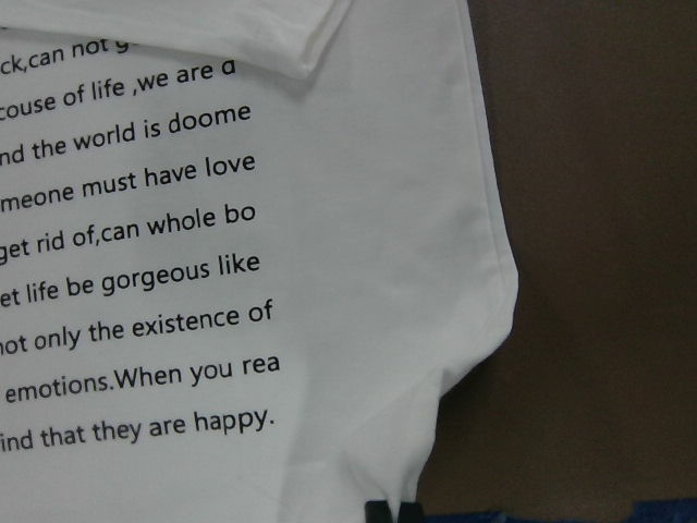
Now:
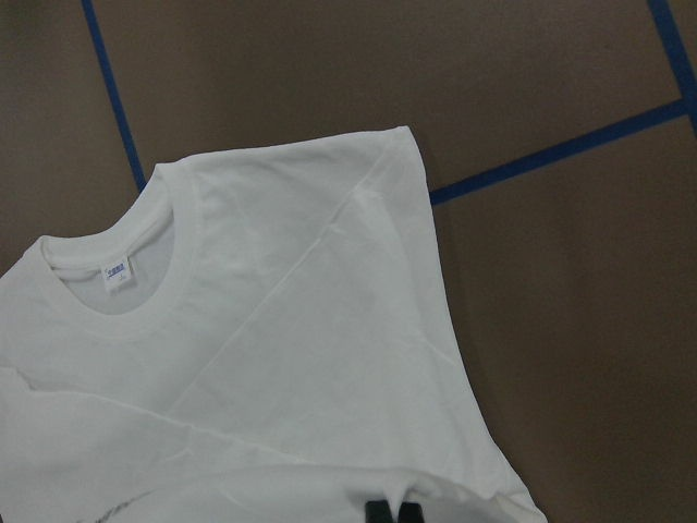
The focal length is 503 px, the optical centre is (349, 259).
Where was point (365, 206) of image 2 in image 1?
out of view
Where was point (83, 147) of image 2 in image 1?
out of view
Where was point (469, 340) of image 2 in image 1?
out of view
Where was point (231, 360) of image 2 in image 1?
out of view
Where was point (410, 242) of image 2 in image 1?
out of view
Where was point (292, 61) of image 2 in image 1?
out of view
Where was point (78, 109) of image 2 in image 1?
out of view
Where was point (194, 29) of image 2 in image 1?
out of view
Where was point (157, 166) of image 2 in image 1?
out of view
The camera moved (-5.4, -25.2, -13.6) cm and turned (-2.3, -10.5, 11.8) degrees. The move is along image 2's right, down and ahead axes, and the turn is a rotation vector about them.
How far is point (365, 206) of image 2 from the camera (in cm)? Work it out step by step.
Same point in image 1: out of view, so can't triangulate
Depth: about 36.4 cm
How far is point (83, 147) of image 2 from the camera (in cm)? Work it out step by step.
Same point in image 1: out of view, so can't triangulate
Depth: about 44.3 cm
